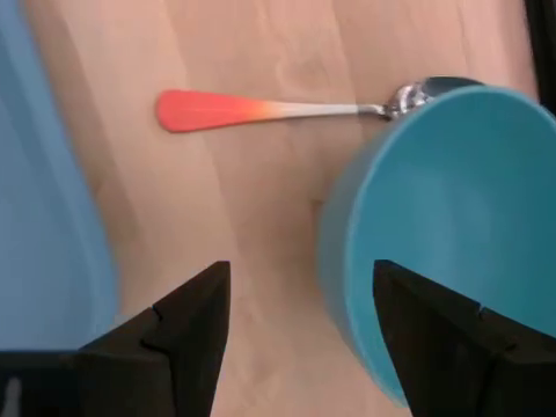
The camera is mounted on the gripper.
| the spot at pixel (x=213, y=272) depth from viewpoint | 93 millimeters. |
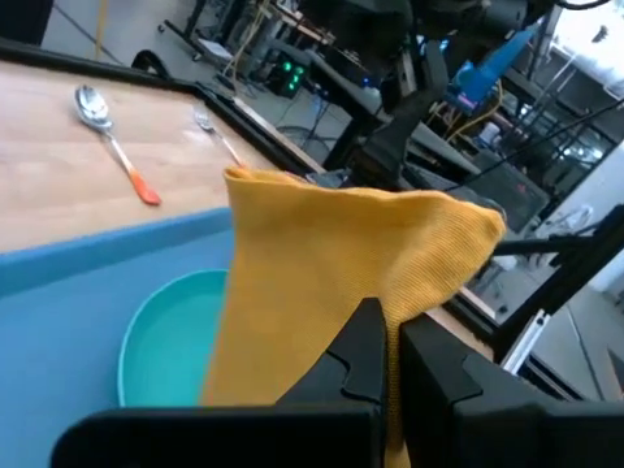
| the spot at pixel (x=488, y=79) depth from viewpoint | 1579 millimeters. |
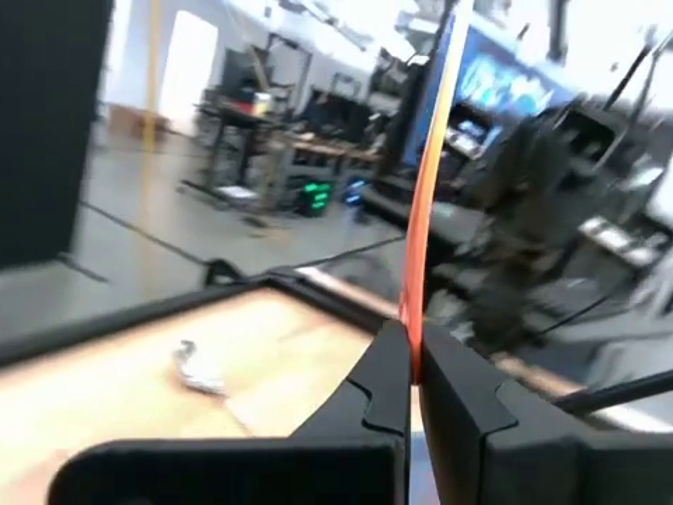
| the spot at pixel (x=293, y=472) depth from viewpoint | 36 millimeters. |
